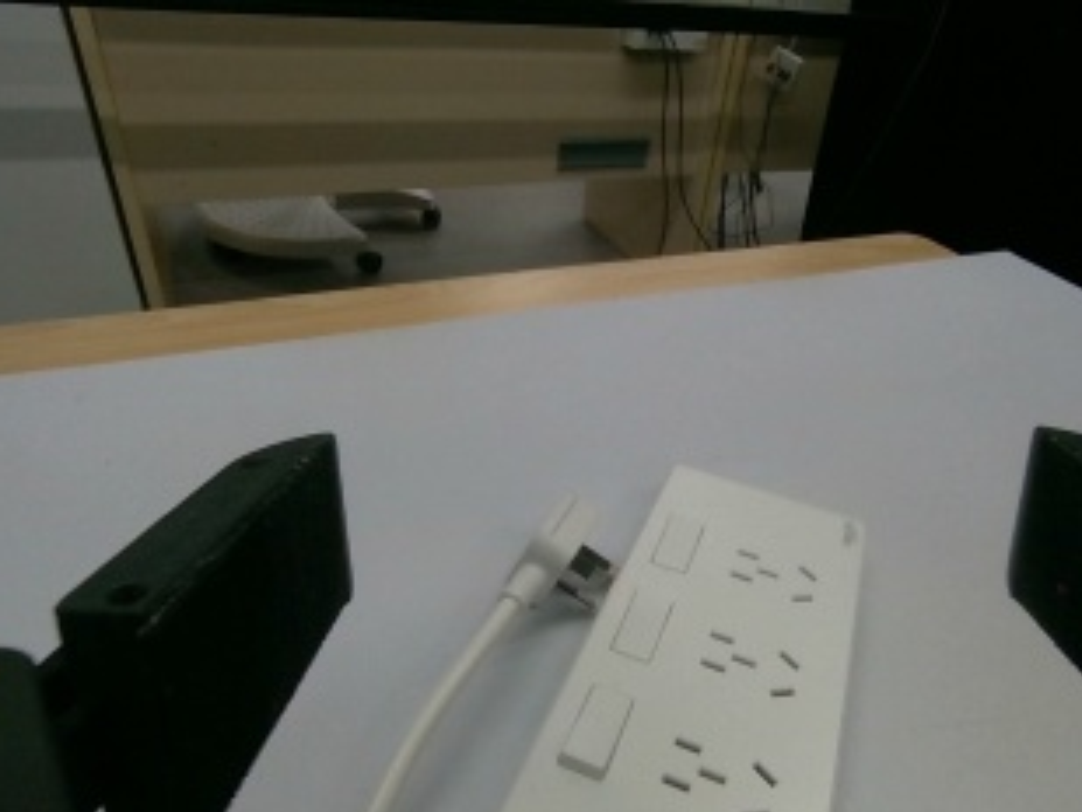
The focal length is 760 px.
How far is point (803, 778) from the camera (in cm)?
22.0
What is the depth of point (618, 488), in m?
0.356
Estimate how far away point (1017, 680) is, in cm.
28.7
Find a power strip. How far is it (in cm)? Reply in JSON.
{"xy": [684, 747], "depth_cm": 22.5}
